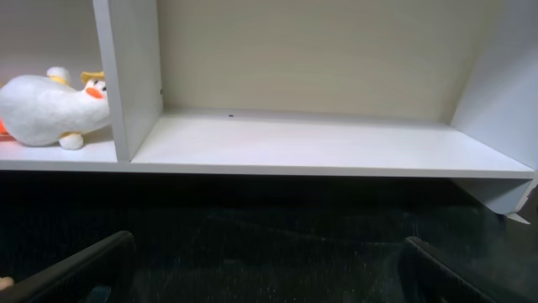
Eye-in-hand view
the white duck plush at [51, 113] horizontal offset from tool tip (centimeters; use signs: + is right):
-23.1
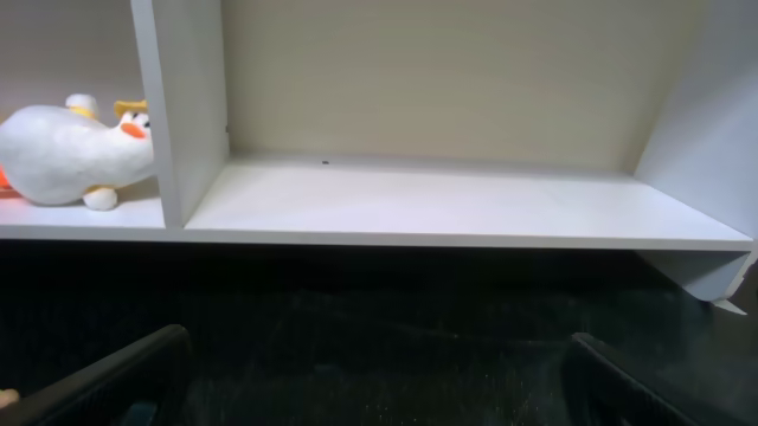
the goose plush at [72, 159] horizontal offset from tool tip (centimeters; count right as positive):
-23.1
